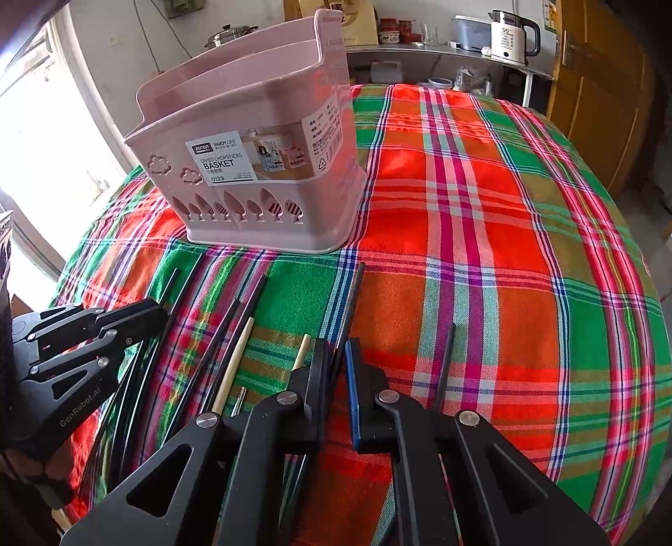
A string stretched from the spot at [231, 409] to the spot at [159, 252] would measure 16.3 cm.
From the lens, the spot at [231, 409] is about 12.0 cm away.
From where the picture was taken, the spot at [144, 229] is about 22.3 cm away.
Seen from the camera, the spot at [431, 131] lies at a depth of 23.7 cm.
